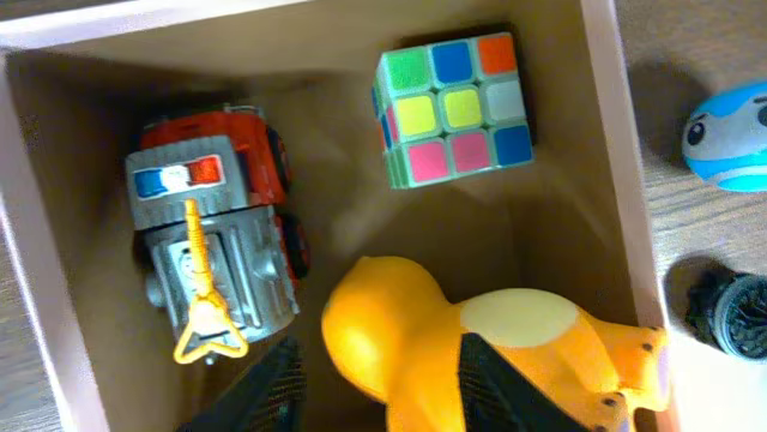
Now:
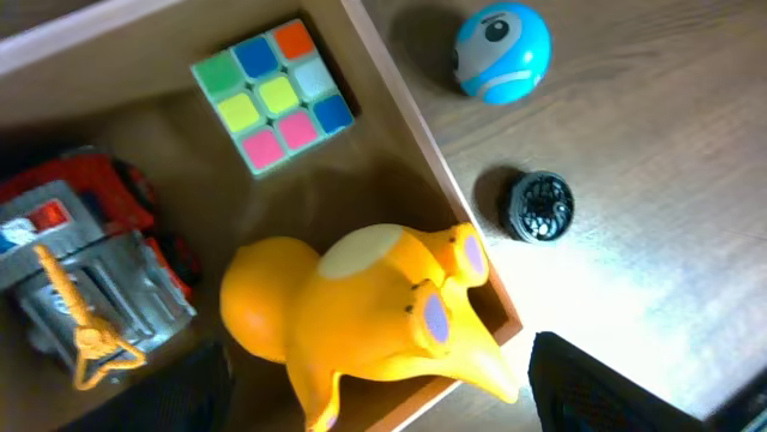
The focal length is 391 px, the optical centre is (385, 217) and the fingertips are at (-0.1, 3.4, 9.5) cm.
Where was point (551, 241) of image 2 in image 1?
[756, 360]
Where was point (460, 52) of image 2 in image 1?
[709, 127]
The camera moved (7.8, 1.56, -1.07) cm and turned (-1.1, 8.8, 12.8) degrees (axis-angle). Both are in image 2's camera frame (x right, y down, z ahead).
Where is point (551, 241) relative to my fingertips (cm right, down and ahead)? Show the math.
Match in image 1: (756, 360)
Lens distortion: small
Without the rotation = (756, 360) rotated by (1.1, -8.8, -12.8) degrees = (672, 266)
Parallax in x = 672 - 551 = 121 px
Pixels from centre = 672 - 385 = 287 px
Depth = (focal length * move right - pixels from centre * move ahead) / parallax = (391 * 7.8 - 287 * (-1.07)) / 121 = (3049.8 - (-307.09)) / 121 = 3356.89 / 121 = 27.7 cm
Right of the camera = (x - centre x) * depth / focal length = (551 - 385) * 27.7 / 391 = 11.8 cm
Down from the camera = (y - centre y) * depth / focal length = (241 - 217) * 27.7 / 391 = 1.7 cm
Offset = (right, down, depth) - fingertips = (11.8, 1.7, 27.7) - (-0.1, 3.4, 9.5) = (11.9, -1.7, 18.2) cm
Between the fingers? no
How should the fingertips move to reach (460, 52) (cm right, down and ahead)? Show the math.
Match in image 1: (709, 127)
Lens distortion: small
Without the rotation = (709, 127) rotated by (1.1, -8.8, -12.8) degrees = (595, 72)
Parallax in x = 595 - 460 = 135 px
Pixels from centre = 595 - 385 = 210 px
Depth = (focal length * move right - pixels from centre * move ahead) / parallax = (391 * 7.8 - 210 * (-1.07)) / 135 = (3049.8 - (-224.7)) / 135 = 3274.5 / 135 = 24.3 cm
Right of the camera = (x - centre x) * depth / focal length = (460 - 385) * 24.3 / 391 = 4.7 cm
Down from the camera = (y - centre y) * depth / focal length = (52 - 217) * 24.3 / 391 = -10.3 cm
Offset = (right, down, depth) - fingertips = (4.7, -10.3, 24.3) - (-0.1, 3.4, 9.5) = (4.8, -13.7, 14.8) cm
Between the fingers? no
